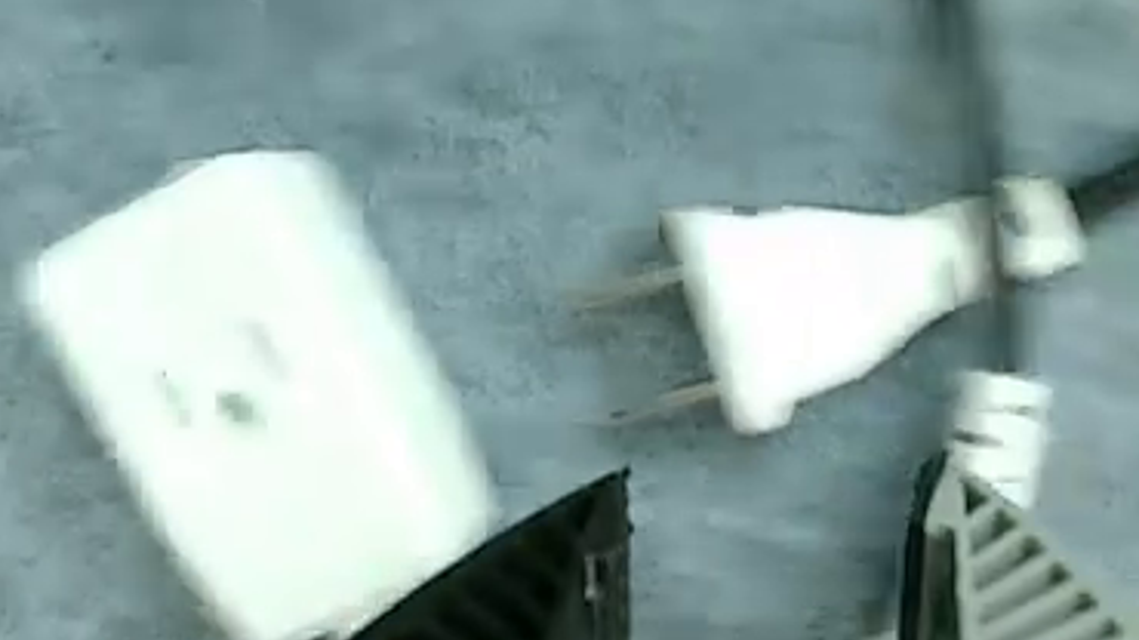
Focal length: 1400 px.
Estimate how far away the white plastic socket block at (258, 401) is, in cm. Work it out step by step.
True size ~ 3.3 cm
Edge pixels: (124, 480), (411, 312)
Size in the image = sqrt((411 - 124)**2 + (480 - 312)**2) = 333 px
Distance = focal length * true size / size in the image = 1400 * 3.3 / 333 = 13.9 cm
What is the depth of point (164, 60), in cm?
14.4
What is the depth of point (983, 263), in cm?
13.9
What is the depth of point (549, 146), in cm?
14.1
